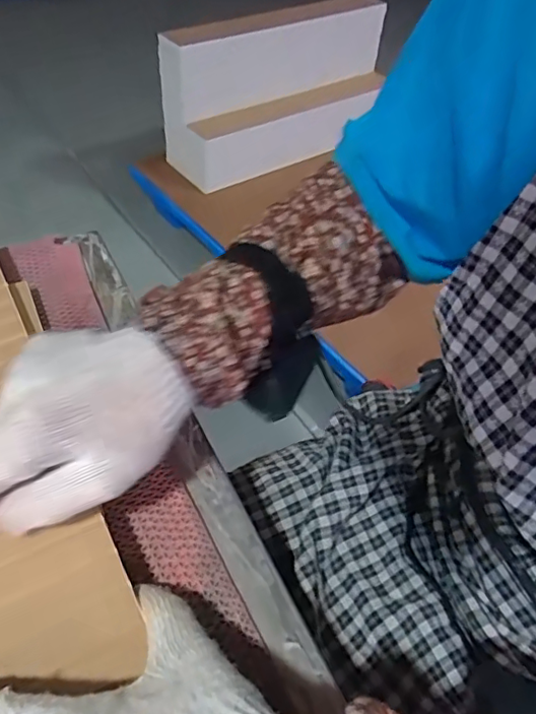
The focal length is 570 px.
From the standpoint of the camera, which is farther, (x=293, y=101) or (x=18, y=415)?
(x=293, y=101)

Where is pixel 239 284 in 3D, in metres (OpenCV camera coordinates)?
(-0.017, -0.043, 0.334)

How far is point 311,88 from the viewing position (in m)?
1.578

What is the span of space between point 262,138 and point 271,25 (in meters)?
0.271

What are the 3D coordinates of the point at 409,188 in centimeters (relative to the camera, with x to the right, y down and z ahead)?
(8.6, -10.3, 34.4)

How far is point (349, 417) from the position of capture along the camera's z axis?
0.490 m

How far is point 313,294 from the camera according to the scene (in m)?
0.365

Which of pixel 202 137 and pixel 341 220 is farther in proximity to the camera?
pixel 202 137

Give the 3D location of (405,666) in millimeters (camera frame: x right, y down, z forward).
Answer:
(85, 192, 363)

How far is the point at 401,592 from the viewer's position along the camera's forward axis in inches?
15.33

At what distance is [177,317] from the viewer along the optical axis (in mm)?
309

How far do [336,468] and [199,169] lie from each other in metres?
1.234

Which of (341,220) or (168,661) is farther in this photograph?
(341,220)

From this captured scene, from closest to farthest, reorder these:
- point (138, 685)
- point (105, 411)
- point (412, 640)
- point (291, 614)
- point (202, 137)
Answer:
point (138, 685), point (105, 411), point (291, 614), point (412, 640), point (202, 137)

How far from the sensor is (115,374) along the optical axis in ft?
0.951

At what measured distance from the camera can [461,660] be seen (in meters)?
0.356

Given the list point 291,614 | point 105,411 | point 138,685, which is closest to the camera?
point 138,685

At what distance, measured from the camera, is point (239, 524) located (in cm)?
35.0

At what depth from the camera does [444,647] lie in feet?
1.181

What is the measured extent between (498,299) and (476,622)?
0.223 metres

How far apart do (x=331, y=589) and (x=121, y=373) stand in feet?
0.721

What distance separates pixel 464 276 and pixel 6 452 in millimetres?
245

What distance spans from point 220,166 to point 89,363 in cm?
132.3
